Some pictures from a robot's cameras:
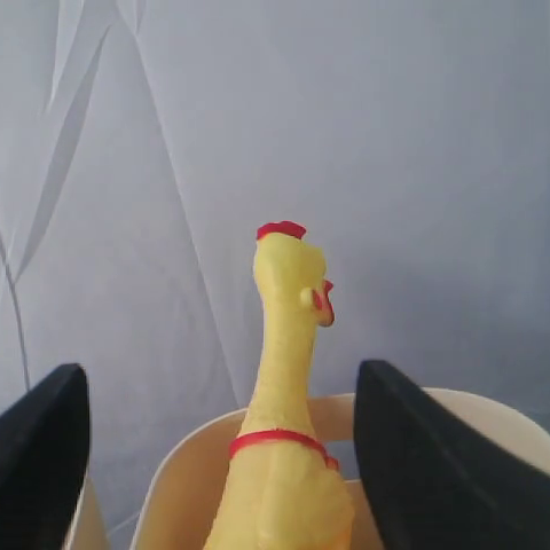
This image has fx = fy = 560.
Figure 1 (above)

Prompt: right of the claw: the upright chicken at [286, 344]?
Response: yes

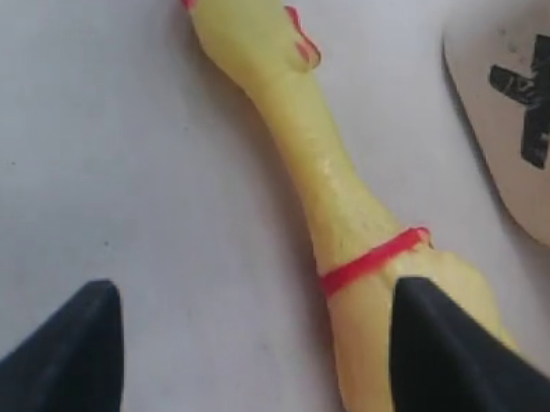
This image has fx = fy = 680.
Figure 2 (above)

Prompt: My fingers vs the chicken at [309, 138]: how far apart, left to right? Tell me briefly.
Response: 2.4 centimetres right, more or less.

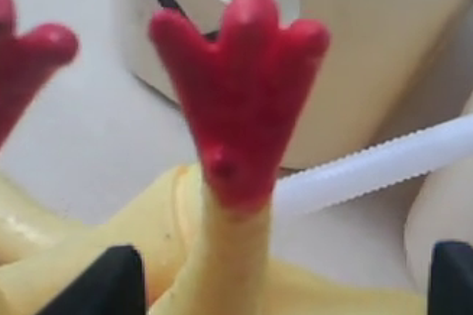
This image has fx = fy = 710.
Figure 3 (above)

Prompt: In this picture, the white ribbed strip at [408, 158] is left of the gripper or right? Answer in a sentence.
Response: I'd say right.

